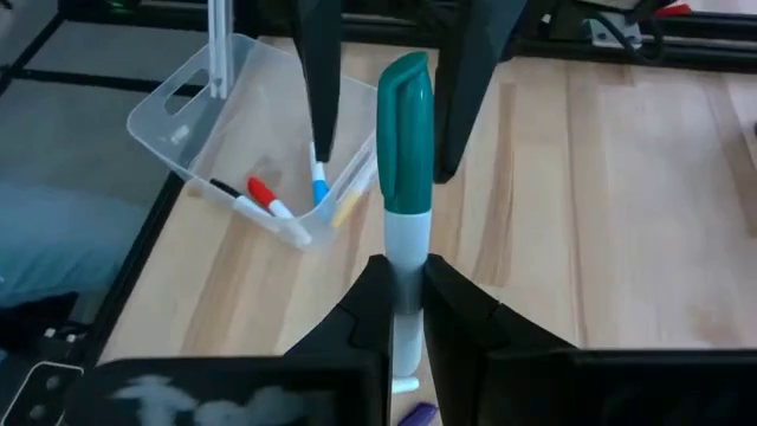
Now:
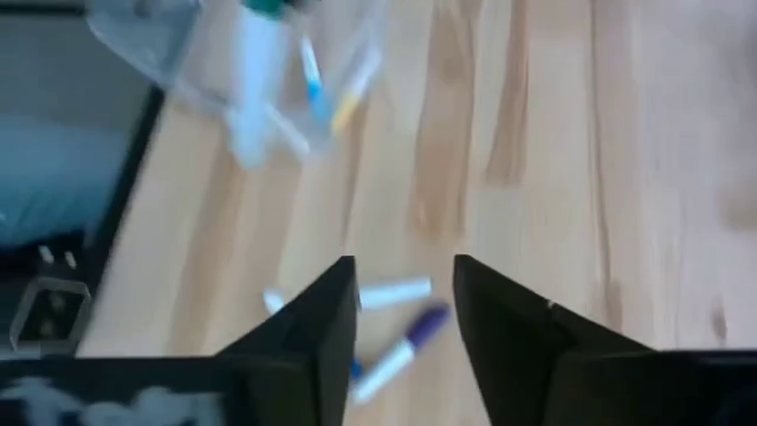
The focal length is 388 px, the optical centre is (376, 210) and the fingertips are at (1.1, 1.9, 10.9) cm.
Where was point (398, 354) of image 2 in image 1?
out of view
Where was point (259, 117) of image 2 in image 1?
[266, 209]
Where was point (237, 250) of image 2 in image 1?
[234, 332]
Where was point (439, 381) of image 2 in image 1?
out of view
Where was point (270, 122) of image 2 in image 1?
[275, 215]
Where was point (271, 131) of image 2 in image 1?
[276, 222]
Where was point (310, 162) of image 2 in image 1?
[310, 252]
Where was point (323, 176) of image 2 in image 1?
[321, 267]
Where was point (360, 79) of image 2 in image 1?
[362, 182]
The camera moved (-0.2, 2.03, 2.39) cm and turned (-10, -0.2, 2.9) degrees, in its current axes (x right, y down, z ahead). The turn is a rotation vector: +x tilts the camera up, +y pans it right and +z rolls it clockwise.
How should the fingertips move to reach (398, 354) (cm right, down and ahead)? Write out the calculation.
Same point in image 1: out of view, so can't triangulate
Estimated depth ≈ 25.8 cm
Right of the camera = (x − centre x) × depth ÷ focal length = (398 − 376) × 25.8 ÷ 388 = 1.5 cm
Down from the camera = (y − centre y) × depth ÷ focal length = (354 − 210) × 25.8 ÷ 388 = 9.6 cm
From the fingertips = (right, down, depth) − fingertips = (1.5, 9.6, 25.8) − (1.1, 1.9, 10.9) = (0.4, 7.7, 14.9) cm
Between the fingers? no
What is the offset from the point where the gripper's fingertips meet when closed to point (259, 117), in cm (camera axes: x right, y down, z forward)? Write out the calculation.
Same point in image 1: (266, 209)
Lens distortion: small
Corrected for the turn = (266, 209) rotated by (10, 0.2, -2.9) degrees = (264, 146)
Shift in y = 146 − 117 = 29 px
Pixels from centre = 146 − 210 = -64 px
Depth = (focal length × move down − pixels from centre × move ahead) ÷ shift = (388 × 2.03 − (-64) × 2.39) ÷ 29 = (787.64 − (-152.96)) ÷ 29 = 940.6 ÷ 29 = 32.4 cm
Right of the camera = (x − centre x) × depth ÷ focal length = (259 − 376) × 32.4 ÷ 388 = -9.8 cm
Down from the camera = (y − centre y) × depth ÷ focal length = (117 − 210) × 32.4 ÷ 388 = -7.8 cm
From the fingertips = (right, down, depth) − fingertips = (-9.8, -7.8, 32.4) − (1.1, 1.9, 10.9) = (-10.9, -9.7, 21.5) cm
Between the fingers? no
